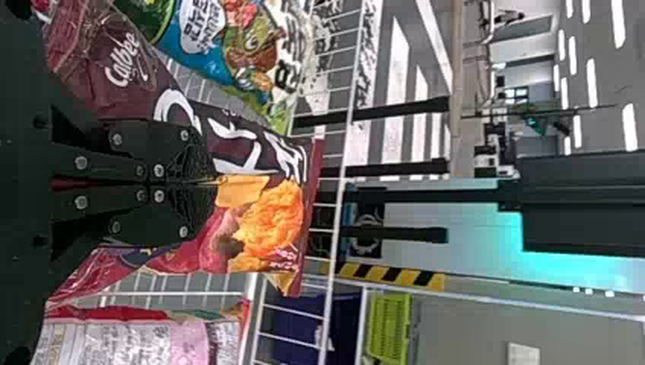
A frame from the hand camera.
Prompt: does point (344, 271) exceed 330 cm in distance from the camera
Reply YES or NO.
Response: NO

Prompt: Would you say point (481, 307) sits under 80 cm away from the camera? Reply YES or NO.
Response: NO

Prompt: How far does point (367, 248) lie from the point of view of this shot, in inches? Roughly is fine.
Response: The depth is 84 in.

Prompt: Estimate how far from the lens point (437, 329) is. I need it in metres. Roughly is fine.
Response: The depth is 1.77 m.

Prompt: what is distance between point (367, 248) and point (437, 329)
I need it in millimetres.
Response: Roughly 611 mm.

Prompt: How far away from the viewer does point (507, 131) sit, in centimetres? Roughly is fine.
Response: About 901 cm.

